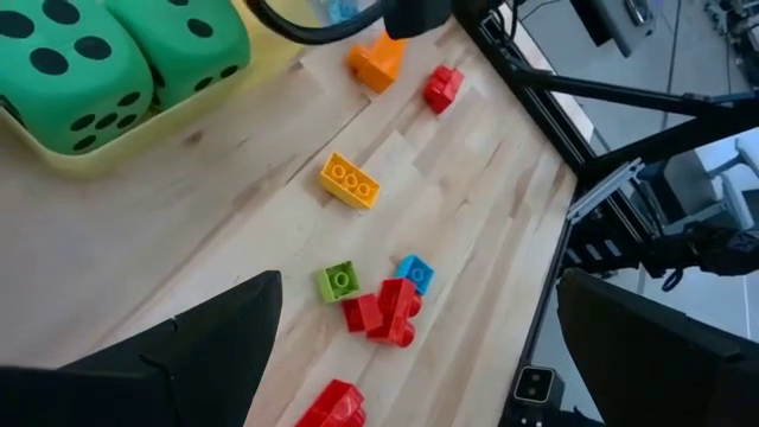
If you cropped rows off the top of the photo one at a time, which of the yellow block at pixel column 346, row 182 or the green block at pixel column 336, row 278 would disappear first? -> the yellow block
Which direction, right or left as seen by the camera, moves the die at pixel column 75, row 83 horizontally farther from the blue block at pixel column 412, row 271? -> left
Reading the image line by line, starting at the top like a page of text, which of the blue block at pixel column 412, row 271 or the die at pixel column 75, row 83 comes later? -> the blue block
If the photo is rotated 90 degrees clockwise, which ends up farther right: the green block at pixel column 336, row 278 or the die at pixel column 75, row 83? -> the die
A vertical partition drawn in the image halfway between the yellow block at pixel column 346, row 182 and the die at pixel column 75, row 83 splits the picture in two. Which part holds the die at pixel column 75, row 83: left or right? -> left
